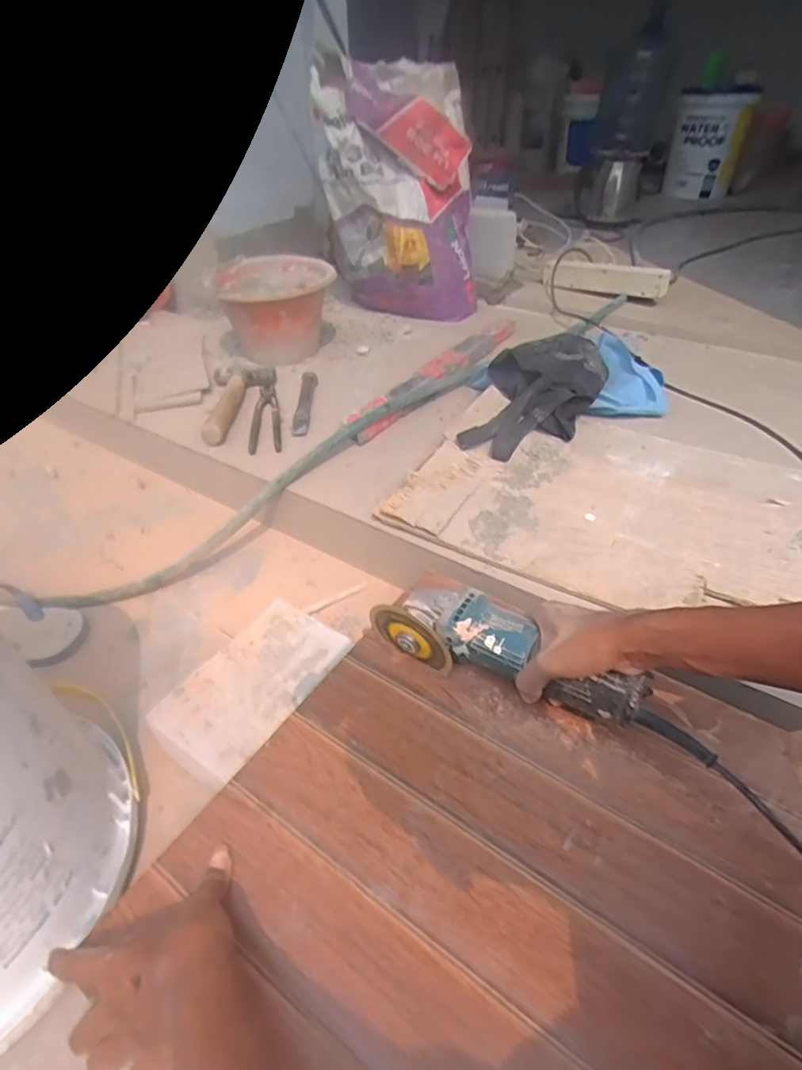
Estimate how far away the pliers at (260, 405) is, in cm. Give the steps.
Edges: (274, 384), (277, 453)
True size across the line of sight: about 12.2 cm
Size in the image = sqrt((277 - 274)^2 + (453 - 384)^2) = 69 px
Focal length: about 550 px
Depth = focal length * true size / size in the image = 550 * 12.2 / 69 = 97.2 cm
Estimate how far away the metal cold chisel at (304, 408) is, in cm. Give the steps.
Edges: (311, 371), (298, 437)
True size across the line of sight: about 12.2 cm
Size in the image = sqrt((311 - 298)^2 + (437 - 371)^2) = 67 px
Depth = focal length * true size / size in the image = 550 * 12.2 / 67 = 100.1 cm
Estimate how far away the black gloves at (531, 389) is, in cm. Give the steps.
Edges: (565, 332), (505, 462)
True size across the line of sight: about 24.4 cm
Size in the image = sqrt((565 - 505)^2 + (462 - 332)^2) = 143 px
Depth = focal length * true size / size in the image = 550 * 24.4 / 143 = 93.8 cm
